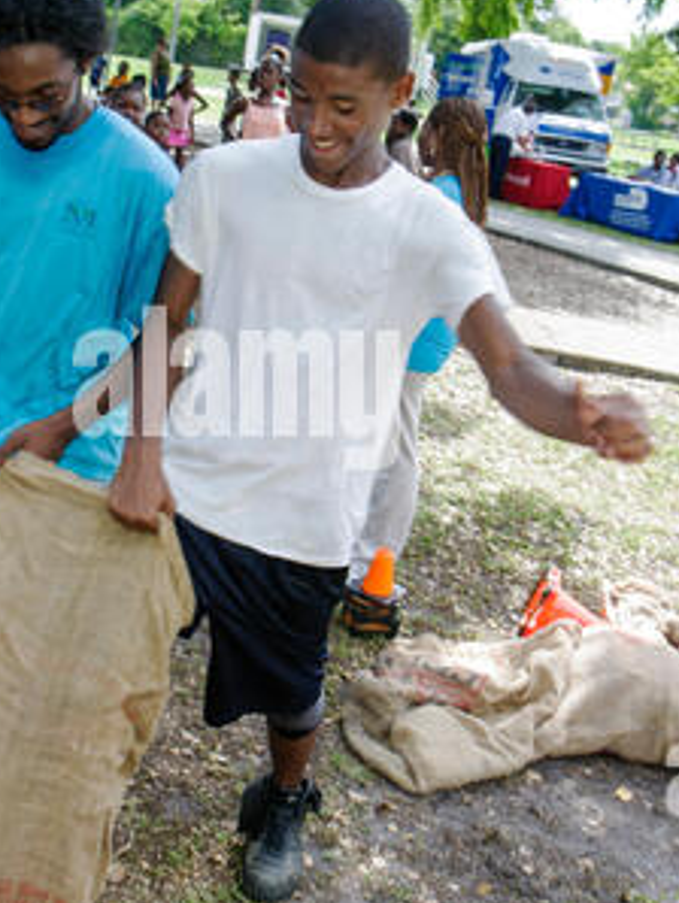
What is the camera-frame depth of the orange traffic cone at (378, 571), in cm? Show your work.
Edge pixels: (390, 550), (371, 598)
True span across the line of sight ~ 19.6 cm
Apparent span = sqrt((390 - 371)**2 + (598 - 550)**2) = 52 px
Focal length ~ 1050 px
Distance from the camera = focal length * true span / apparent span = 1050 * 19.6 / 52 = 395.8 cm
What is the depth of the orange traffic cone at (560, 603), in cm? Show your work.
Edge pixels: (519, 621), (604, 621)
True span across the line of sight ~ 33.5 cm
Apparent span = 604 - 519 = 85 px
Distance from the camera = focal length * true span / apparent span = 1050 * 33.5 / 85 = 413.8 cm
